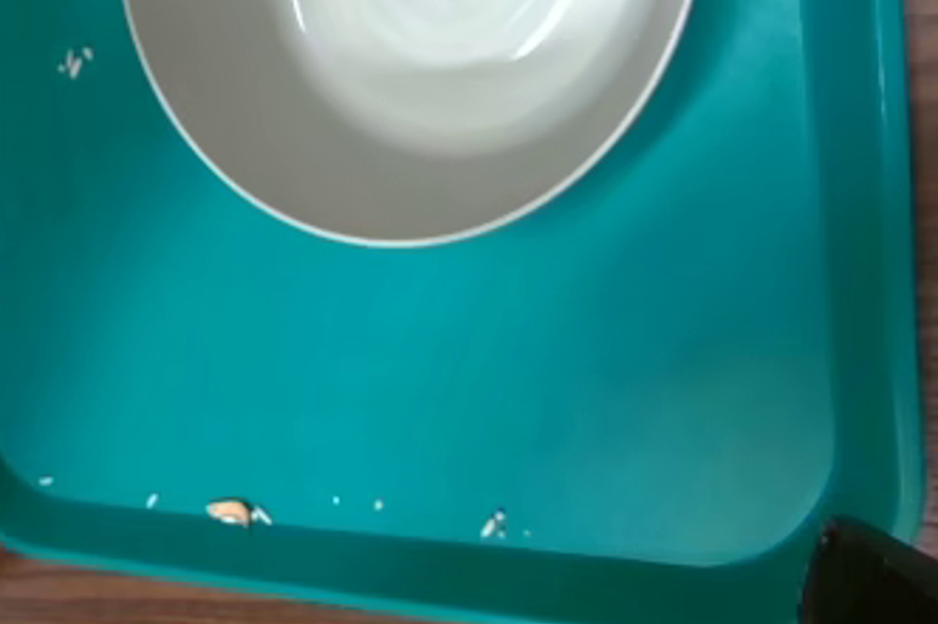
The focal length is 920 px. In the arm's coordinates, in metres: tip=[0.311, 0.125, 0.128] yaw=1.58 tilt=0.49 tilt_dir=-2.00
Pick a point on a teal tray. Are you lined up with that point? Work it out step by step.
Teal tray: at (622, 371)
Spot straight below the gripper: (612, 262)
Gap right in the picture ≈ 0.005 m
Gap up in the picture ≈ -0.026 m
Picture right, in the arm's axes = (cos(yaw), sin(yaw)) = (cos(1.58), sin(1.58)) = (-0.009, 1.000)
Picture up, in the arm's axes = (-sin(yaw), cos(yaw)) = (-1.000, -0.009)
Move = gap right * picture right + gap up * picture up = 0.005 * (-0.009, 1.000) + (-0.026) * (-1.000, -0.009) = (0.026, 0.005) m
New position = tip + move = (0.311, 0.125) + (0.026, 0.005) = (0.337, 0.130) m
Length of the move = sqrt(0.026^2 + 0.005^2) = 0.026 m
Lined up (within 0.02 m)? 0.026 >= 0.02, so no
